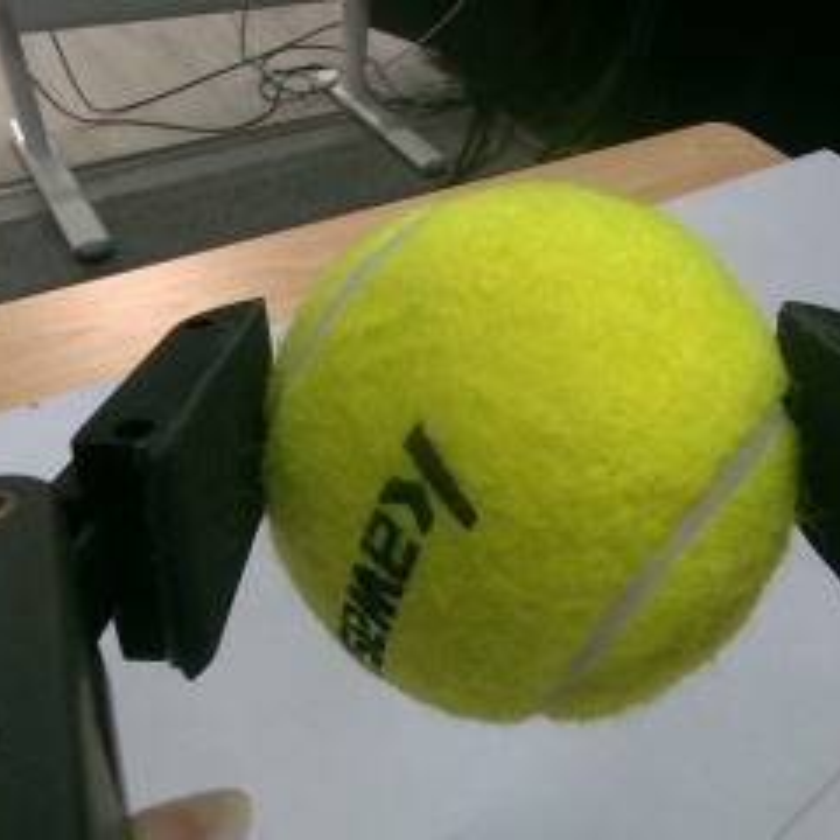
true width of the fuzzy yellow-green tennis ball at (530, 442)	5.3 centimeters
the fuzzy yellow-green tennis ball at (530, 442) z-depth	6.1 centimeters
